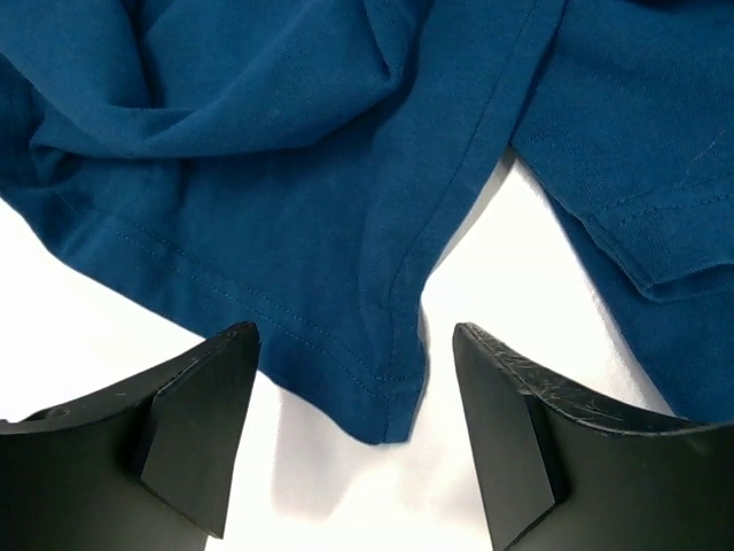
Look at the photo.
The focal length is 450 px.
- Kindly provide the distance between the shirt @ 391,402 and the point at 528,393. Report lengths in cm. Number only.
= 7.3
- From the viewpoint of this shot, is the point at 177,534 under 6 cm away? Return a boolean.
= false
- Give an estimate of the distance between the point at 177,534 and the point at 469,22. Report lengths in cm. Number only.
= 15.5
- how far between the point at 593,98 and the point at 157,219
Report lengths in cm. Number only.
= 15.8
